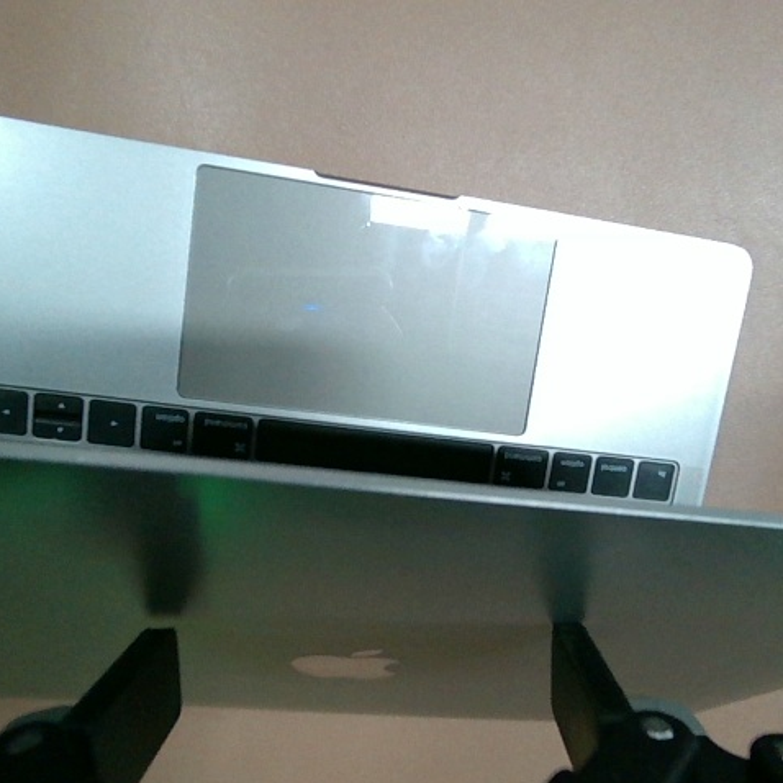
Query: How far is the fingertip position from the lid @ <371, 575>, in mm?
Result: 49 mm
